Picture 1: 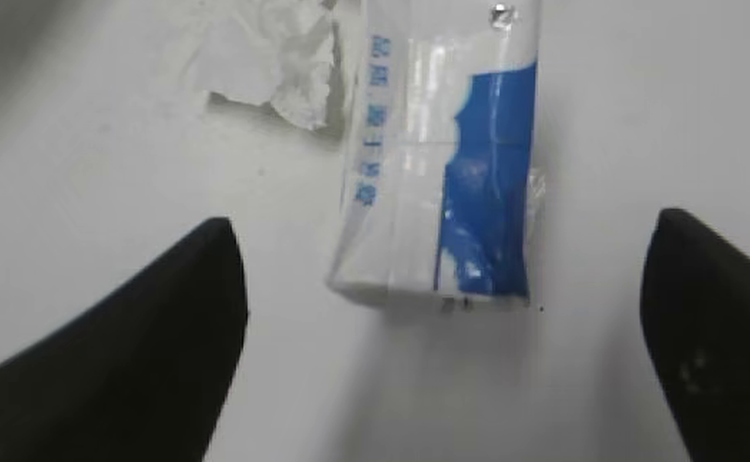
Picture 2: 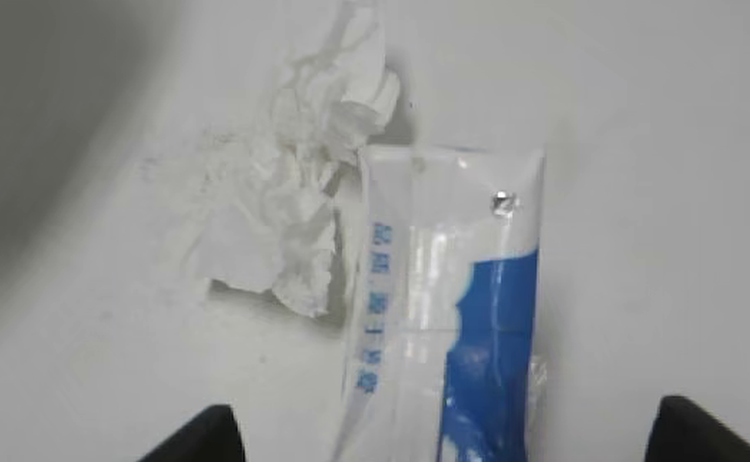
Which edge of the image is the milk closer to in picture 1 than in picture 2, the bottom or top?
Top
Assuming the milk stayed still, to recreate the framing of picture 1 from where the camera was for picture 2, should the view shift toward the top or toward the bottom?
Toward the bottom
